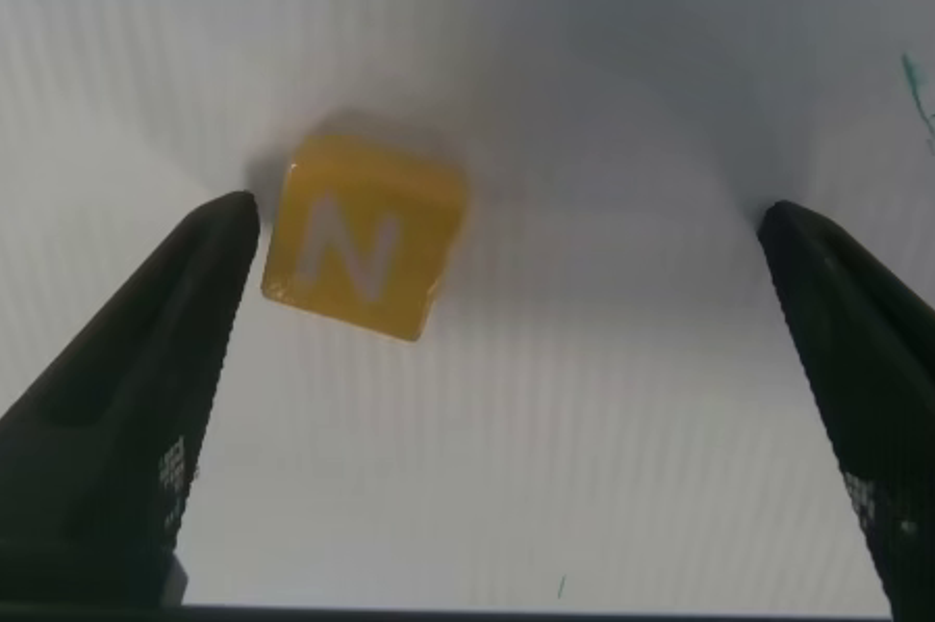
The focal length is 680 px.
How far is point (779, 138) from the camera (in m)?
0.115
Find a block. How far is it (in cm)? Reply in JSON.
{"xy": [371, 206], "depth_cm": 10.8}
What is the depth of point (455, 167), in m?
0.121
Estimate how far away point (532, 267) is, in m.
0.129
